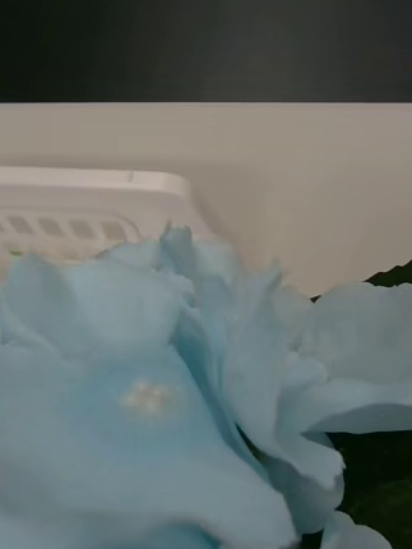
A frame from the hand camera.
[request] Is pixel column 365, row 268 at a shallower depth than pixel column 264, row 132? Answer yes or no.
[reply] yes
[request] What depth does the camera see pixel column 277, row 250 at? Answer in mm.
[reply] approximately 422 mm
[request] Say whether pixel column 119, row 129 is located less than 200 mm from the camera that shot this. Answer yes or no.
[reply] no
[request] Find which of pixel column 149, row 128 and pixel column 135, row 45 lies farther from the camera.
[reply] pixel column 135, row 45
